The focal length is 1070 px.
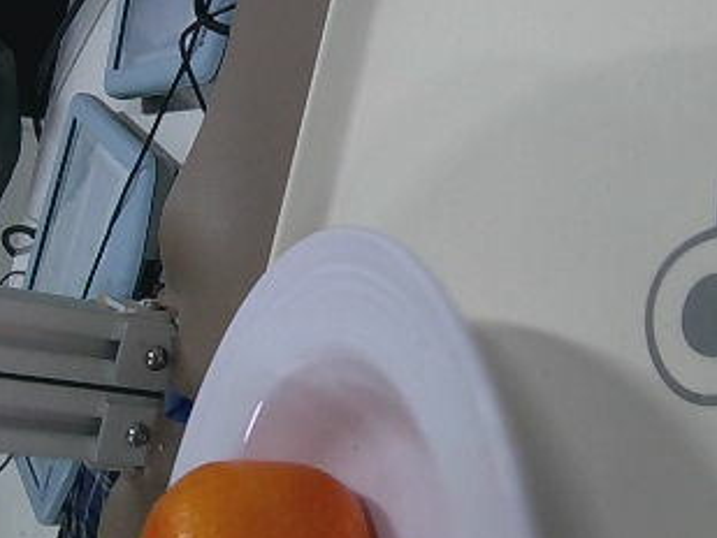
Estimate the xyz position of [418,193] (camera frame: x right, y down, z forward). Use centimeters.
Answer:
(1.7, -2.2, 31.0)

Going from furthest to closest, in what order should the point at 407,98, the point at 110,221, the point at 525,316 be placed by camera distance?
the point at 110,221 > the point at 407,98 > the point at 525,316

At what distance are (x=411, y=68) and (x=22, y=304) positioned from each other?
0.18 metres

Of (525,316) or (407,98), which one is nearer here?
(525,316)

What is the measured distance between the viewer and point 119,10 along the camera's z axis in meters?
0.85

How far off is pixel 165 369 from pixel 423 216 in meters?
0.17

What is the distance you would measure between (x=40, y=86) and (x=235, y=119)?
73.3 centimetres

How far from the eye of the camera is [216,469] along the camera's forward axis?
10.29 inches

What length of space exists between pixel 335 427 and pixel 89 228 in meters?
0.57

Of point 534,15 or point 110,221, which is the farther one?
point 110,221

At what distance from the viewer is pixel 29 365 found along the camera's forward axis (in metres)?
0.41

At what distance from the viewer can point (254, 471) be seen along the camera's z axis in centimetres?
26.2

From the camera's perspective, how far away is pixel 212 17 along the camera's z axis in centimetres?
57.1

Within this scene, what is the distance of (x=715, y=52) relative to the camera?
0.746ft

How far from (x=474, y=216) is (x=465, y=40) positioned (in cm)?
5.4

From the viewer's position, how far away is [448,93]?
0.31m

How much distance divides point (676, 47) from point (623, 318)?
60mm

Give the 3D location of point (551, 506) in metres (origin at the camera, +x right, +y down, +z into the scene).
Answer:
(0.043, 0.054, 0.244)

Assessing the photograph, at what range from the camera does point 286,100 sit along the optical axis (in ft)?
1.30

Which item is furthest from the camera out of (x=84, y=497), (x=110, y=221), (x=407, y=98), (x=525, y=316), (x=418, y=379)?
(x=110, y=221)

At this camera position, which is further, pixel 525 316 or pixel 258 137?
pixel 258 137

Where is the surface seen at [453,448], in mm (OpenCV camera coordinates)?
(20, 37, 222)

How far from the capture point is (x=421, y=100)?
317 millimetres
